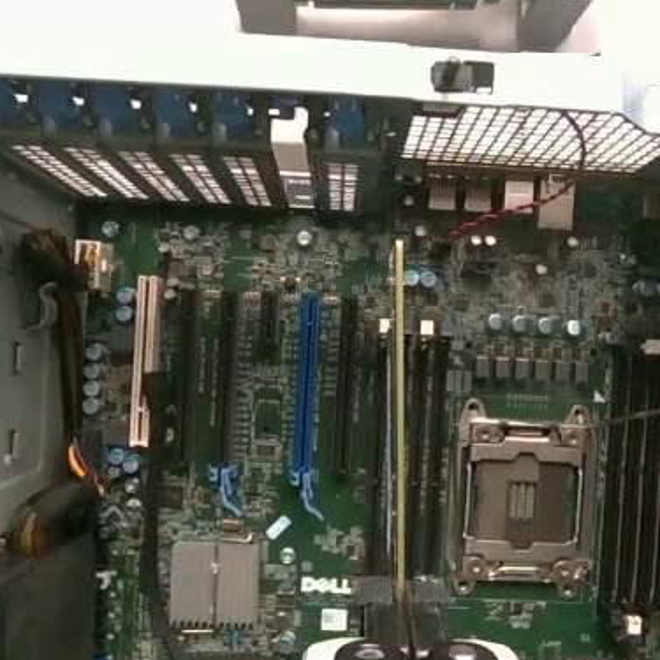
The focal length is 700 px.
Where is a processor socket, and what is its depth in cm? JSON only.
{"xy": [523, 472], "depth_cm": 36.2}
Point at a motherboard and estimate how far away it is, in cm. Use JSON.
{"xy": [546, 393], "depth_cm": 36.5}
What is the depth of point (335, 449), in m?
0.36
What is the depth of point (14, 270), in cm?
29.4
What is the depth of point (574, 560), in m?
0.36
